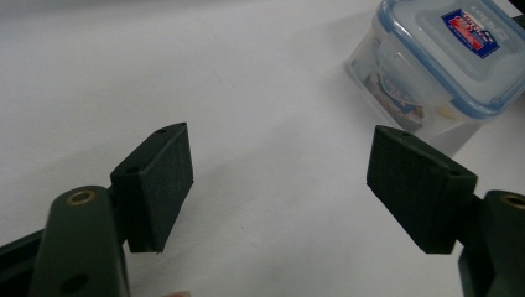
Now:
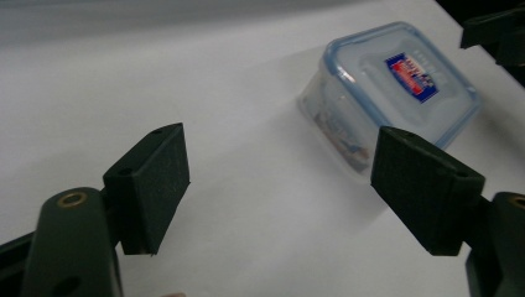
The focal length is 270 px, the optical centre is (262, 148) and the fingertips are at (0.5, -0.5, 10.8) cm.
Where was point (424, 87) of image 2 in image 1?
[484, 42]
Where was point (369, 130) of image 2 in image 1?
[428, 86]
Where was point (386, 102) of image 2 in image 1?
[446, 56]
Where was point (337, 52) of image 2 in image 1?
[393, 8]
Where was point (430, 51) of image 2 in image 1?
[487, 7]
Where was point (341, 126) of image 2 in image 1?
[394, 86]
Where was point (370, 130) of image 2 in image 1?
[429, 86]
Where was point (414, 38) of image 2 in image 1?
out of view
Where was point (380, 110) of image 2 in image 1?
[440, 64]
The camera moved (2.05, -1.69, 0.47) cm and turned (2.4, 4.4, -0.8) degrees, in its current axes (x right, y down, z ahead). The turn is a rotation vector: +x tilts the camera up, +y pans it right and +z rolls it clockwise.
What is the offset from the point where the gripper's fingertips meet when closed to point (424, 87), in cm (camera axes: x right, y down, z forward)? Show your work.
In image 1: (484, 42)
Lens distortion: small
Without the rotation = (484, 42) rotated by (-2.4, -4.4, 0.8) degrees = (450, 63)
Shift in x = 450 - 424 = 26 px
Pixels from centre = 450 - 262 = 188 px
Depth = (focal length * move right - pixels from centre * move ahead) / shift = (270 * 2.05 - 188 * 0.47) / 26 = (553.5 - 88.36) / 26 = 465.14 / 26 = 17.9 cm
Right of the camera = (x - centre x) * depth / focal length = (424 - 262) * 17.9 / 270 = 10.7 cm
Down from the camera = (y - centre y) * depth / focal length = (87 - 148) * 17.9 / 270 = -4.0 cm
Offset = (right, down, depth) - fingertips = (10.7, -4.0, 17.9) - (0.5, -0.5, 10.8) = (10.2, -3.5, 7.1) cm
Between the fingers? no
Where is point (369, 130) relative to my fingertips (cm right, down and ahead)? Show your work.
In image 1: (428, 86)
Lens distortion: small
Without the rotation = (428, 86) rotated by (-2.4, -4.4, 0.8) degrees = (400, 102)
Shift in x = 400 - 369 = 31 px
Pixels from centre = 400 - 262 = 138 px
Depth = (focal length * move right - pixels from centre * move ahead) / shift = (270 * 2.05 - 138 * 0.47) / 31 = (553.5 - 64.86) / 31 = 488.64 / 31 = 15.8 cm
Right of the camera = (x - centre x) * depth / focal length = (369 - 262) * 15.8 / 270 = 6.3 cm
Down from the camera = (y - centre y) * depth / focal length = (130 - 148) * 15.8 / 270 = -1.1 cm
Offset = (right, down, depth) - fingertips = (6.3, -1.1, 15.8) - (0.5, -0.5, 10.8) = (5.8, -0.6, 5.0) cm
Between the fingers? no
